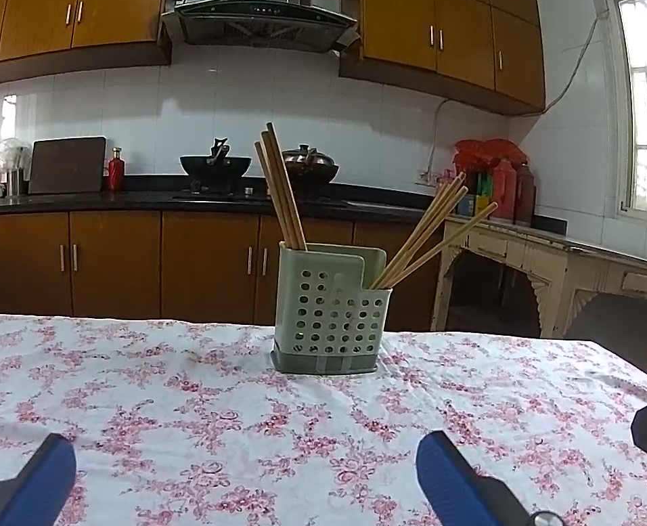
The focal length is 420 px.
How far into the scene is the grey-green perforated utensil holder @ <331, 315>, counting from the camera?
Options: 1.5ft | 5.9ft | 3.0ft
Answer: 1.5ft
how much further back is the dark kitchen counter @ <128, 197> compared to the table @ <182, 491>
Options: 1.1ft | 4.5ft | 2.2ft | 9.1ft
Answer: 4.5ft
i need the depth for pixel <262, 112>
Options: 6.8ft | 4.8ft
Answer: 6.8ft
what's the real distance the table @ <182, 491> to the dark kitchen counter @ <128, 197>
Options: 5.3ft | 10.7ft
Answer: 5.3ft
